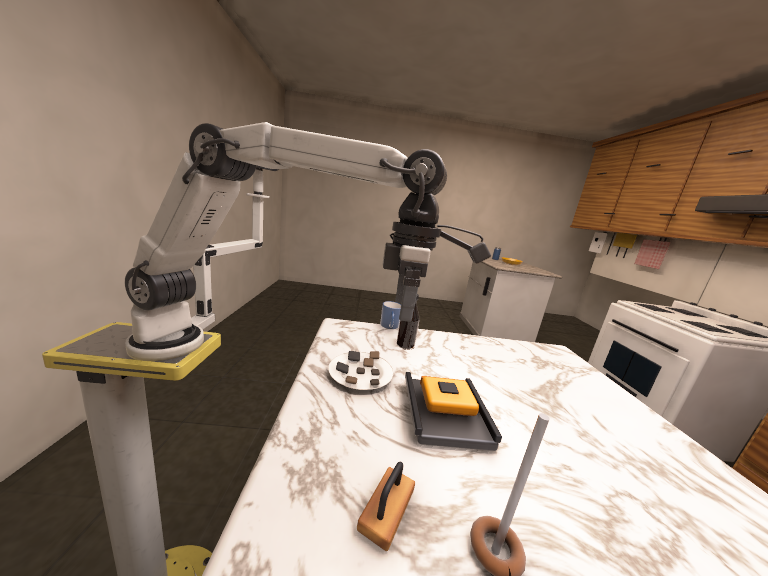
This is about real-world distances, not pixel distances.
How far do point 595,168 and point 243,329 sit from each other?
4746 mm

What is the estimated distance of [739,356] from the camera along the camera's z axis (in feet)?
5.524

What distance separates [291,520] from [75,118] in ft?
6.555

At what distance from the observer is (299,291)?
4172mm

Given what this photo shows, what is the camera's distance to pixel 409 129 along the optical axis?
13.222 ft

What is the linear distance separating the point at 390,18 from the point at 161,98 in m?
1.769

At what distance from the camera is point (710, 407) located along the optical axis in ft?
5.867

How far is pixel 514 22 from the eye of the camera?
1.974m

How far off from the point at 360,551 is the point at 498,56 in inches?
130.32

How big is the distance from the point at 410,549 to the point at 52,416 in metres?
1.999

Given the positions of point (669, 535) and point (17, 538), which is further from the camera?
point (17, 538)

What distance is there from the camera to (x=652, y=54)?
6.879 feet

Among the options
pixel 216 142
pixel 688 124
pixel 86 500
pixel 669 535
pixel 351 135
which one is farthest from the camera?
pixel 351 135

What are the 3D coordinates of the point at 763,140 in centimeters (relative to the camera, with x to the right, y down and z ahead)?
(282.7, -109.9, 202.5)

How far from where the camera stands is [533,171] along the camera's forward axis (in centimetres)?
424.1

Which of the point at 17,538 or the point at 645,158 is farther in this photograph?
the point at 645,158

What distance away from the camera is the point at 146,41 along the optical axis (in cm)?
162.8

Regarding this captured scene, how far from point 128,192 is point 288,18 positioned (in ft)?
6.448

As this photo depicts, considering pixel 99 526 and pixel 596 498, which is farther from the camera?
pixel 99 526

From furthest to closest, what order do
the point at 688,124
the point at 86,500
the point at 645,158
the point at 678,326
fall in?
1. the point at 645,158
2. the point at 688,124
3. the point at 678,326
4. the point at 86,500

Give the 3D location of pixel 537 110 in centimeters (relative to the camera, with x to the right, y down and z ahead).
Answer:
(189.4, -219.0, 335.3)

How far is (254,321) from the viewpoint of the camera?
300.7 cm

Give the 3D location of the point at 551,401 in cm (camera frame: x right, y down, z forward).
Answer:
(46.9, 31.8, 76.1)
